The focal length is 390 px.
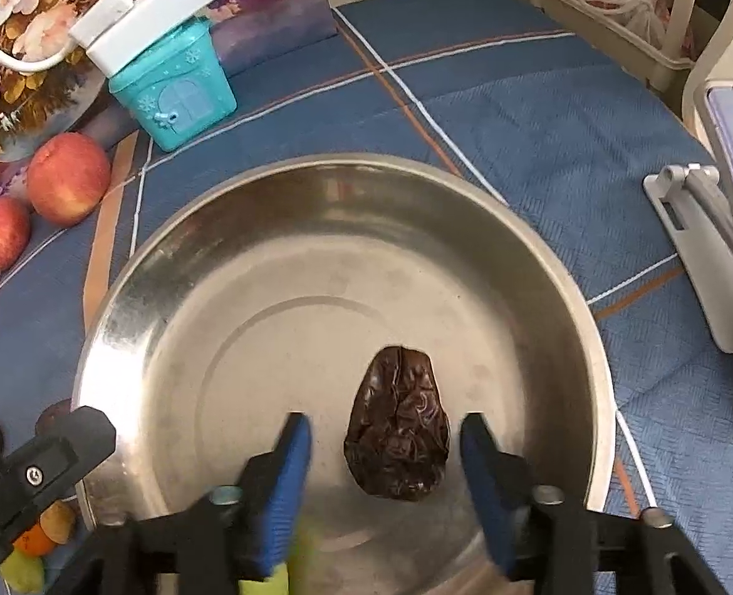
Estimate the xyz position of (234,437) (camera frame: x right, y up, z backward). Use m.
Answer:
(-0.060, -0.062, -0.158)

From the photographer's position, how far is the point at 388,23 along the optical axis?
0.951 ft

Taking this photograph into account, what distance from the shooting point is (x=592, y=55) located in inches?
9.18

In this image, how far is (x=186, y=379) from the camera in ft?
0.570

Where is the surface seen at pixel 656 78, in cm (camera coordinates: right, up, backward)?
(26.3, 21.0, -23.5)

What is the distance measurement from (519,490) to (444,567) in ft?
0.253

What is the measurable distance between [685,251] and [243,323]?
23.3 cm

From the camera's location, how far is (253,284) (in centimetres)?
18.7

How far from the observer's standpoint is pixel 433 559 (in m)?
0.121

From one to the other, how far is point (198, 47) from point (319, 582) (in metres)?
0.314

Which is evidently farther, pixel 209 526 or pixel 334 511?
pixel 334 511

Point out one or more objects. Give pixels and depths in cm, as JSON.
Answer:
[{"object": "steel bowl", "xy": [272, 220], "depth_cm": 18.6}, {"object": "wrinkled dark brown fruit", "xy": [398, 425], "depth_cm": 10.7}, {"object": "stand", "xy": [708, 259], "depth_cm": 14.0}]

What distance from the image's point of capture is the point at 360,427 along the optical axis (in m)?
0.114

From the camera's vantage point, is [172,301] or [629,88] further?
[629,88]

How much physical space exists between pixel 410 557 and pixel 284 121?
0.262m

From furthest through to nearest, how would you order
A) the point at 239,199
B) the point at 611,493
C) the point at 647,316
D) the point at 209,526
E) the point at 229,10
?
the point at 229,10, the point at 239,199, the point at 647,316, the point at 611,493, the point at 209,526

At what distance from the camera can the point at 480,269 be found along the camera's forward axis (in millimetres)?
154

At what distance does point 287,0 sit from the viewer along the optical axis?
25.3 centimetres
